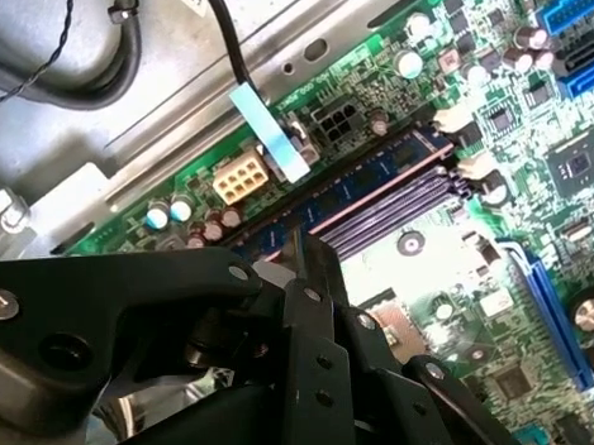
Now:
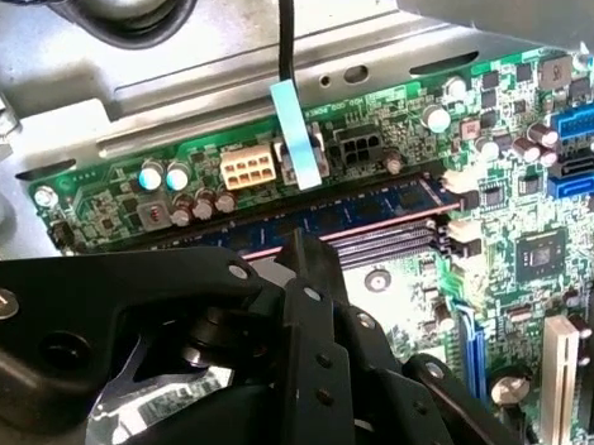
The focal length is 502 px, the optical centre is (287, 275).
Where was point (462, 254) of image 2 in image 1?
[484, 191]
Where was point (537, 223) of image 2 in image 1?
[562, 130]
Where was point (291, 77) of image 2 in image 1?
[247, 79]
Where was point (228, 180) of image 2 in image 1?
[225, 196]
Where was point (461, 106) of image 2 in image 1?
[432, 41]
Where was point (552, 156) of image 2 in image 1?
[548, 56]
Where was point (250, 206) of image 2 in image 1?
[258, 212]
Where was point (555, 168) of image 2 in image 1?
[557, 68]
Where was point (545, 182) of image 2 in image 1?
[554, 85]
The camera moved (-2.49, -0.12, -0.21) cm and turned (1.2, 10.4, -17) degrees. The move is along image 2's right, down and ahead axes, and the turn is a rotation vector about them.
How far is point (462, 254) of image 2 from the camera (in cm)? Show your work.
Same point in image 1: (484, 191)
Lens distortion: small
Corrected for the turn = (484, 191) rotated by (-1.2, -10.4, 17) degrees = (399, 251)
Parallax in x = 399 - 462 = -63 px
Pixels from centre = 399 - 287 = 112 px
Depth = (focal length * move right - pixels from centre * move ahead) / parallax = (502 * (-2.49) - 112 * (-0.21)) / (-63) = (-1249.98 - (-23.52)) / (-63) = -1226.46 / (-63) = 19.5 cm
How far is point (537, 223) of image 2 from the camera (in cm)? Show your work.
Same point in image 1: (562, 130)
Lens distortion: small
Corrected for the turn = (562, 130) rotated by (-1.2, -10.4, 17) degrees = (479, 219)
Parallax in x = 479 - 537 = -58 px
Pixels from centre = 479 - 287 = 192 px
Depth = (focal length * move right - pixels from centre * move ahead) / parallax = (502 * (-2.49) - 192 * (-0.21)) / (-58) = (-1249.98 - (-40.32)) / (-58) = -1209.66 / (-58) = 20.9 cm
